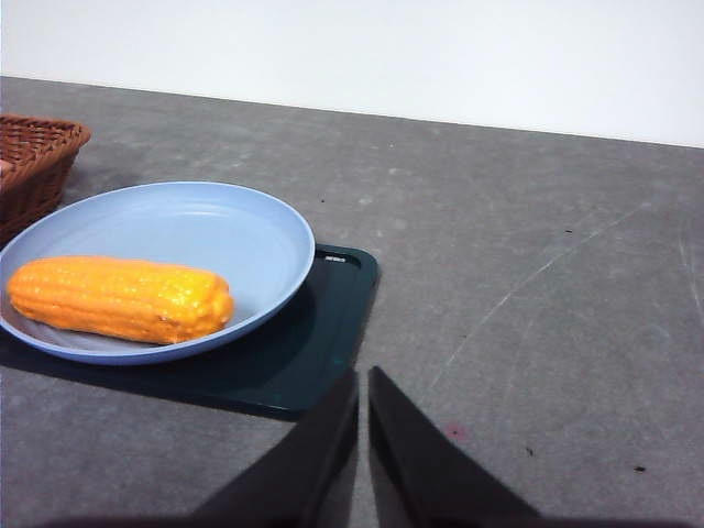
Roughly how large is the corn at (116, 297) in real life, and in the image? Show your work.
Physical size: about 13.3 cm
Endpoints: (8, 283), (232, 312)
Size in the image = sqrt((232 - 8)^2 + (312 - 283)^2) = 226 px
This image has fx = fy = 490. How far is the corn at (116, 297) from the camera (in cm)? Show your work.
Depth = focal length * physical size / size in the image = 490 * 13.3 / 226 = 28.8 cm
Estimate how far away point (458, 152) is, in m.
0.612
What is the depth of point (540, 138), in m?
0.675
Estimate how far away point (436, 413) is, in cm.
27.1
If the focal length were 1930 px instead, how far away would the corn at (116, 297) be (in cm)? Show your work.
Depth = focal length * physical size / size in the image = 1930 * 13.3 / 226 = 113.6 cm
